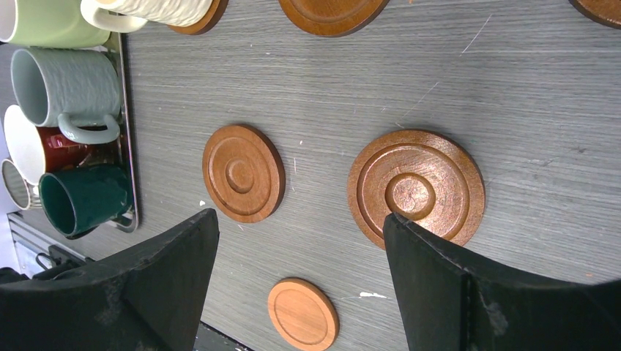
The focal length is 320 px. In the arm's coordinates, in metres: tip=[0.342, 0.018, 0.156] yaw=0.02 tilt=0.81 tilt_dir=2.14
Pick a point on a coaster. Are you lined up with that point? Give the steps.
Coaster: at (414, 175)
Where the gripper would land if lowered vertically: (380, 170)
Error right in the image ≈ 0.028 m
Error up in the image ≈ -0.002 m
Image right, in the arm's axes = (cos(yaw), sin(yaw)) = (cos(0.02), sin(0.02)) = (1.000, 0.020)
Image up, in the arm's axes = (-sin(yaw), cos(yaw)) = (-0.020, 1.000)
Move = error right * image right + error up * image up = 0.028 * (1.000, 0.020) + (-0.002) * (-0.020, 1.000) = (0.028, -0.001) m
Target = tip + move = (0.342, 0.018) + (0.028, -0.001) = (0.370, 0.017) m
Length of the move = sqrt(0.028^2 + (-0.001)^2) = 0.028 m
Lined up (within 0.02 m)? 0.028 >= 0.02, so no
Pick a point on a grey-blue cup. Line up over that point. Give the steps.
Grey-blue cup: at (65, 80)
Where the gripper would land if lowered vertically: (380, 170)
Error right in the image ≈ -0.363 m
Error up in the image ≈ 0.086 m
Image right, in the arm's axes = (cos(yaw), sin(yaw)) = (cos(0.02), sin(0.02)) = (1.000, 0.020)
Image up, in the arm's axes = (-sin(yaw), cos(yaw)) = (-0.020, 1.000)
Move = error right * image right + error up * image up = -0.363 * (1.000, 0.020) + 0.086 * (-0.020, 1.000) = (-0.365, 0.079) m
Target = tip + move = (0.342, 0.018) + (-0.365, 0.079) = (-0.023, 0.097) m
Length of the move = sqrt((-0.365)^2 + 0.079^2) = 0.373 m
Lined up before the move (within 0.02 m)? 0.373 >= 0.02, so no
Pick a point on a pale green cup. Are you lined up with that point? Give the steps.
Pale green cup: at (44, 23)
Where the gripper would land if lowered vertically: (380, 170)
Error right in the image ≈ -0.350 m
Error up in the image ≈ 0.142 m
Image right, in the arm's axes = (cos(yaw), sin(yaw)) = (cos(0.02), sin(0.02)) = (1.000, 0.020)
Image up, in the arm's axes = (-sin(yaw), cos(yaw)) = (-0.020, 1.000)
Move = error right * image right + error up * image up = -0.350 * (1.000, 0.020) + 0.142 * (-0.020, 1.000) = (-0.353, 0.135) m
Target = tip + move = (0.342, 0.018) + (-0.353, 0.135) = (-0.011, 0.153) m
Length of the move = sqrt((-0.353)^2 + 0.135^2) = 0.378 m
Lined up (within 0.02 m)? 0.378 >= 0.02, so no
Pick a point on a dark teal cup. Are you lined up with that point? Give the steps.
Dark teal cup: at (85, 194)
Where the gripper would land if lowered vertically: (380, 170)
Error right in the image ≈ -0.377 m
Error up in the image ≈ -0.056 m
Image right, in the arm's axes = (cos(yaw), sin(yaw)) = (cos(0.02), sin(0.02)) = (1.000, 0.020)
Image up, in the arm's axes = (-sin(yaw), cos(yaw)) = (-0.020, 1.000)
Move = error right * image right + error up * image up = -0.377 * (1.000, 0.020) + (-0.056) * (-0.020, 1.000) = (-0.376, -0.064) m
Target = tip + move = (0.342, 0.018) + (-0.376, -0.064) = (-0.034, -0.046) m
Length of the move = sqrt((-0.376)^2 + (-0.064)^2) = 0.381 m
Lined up (within 0.02 m)? 0.381 >= 0.02, so no
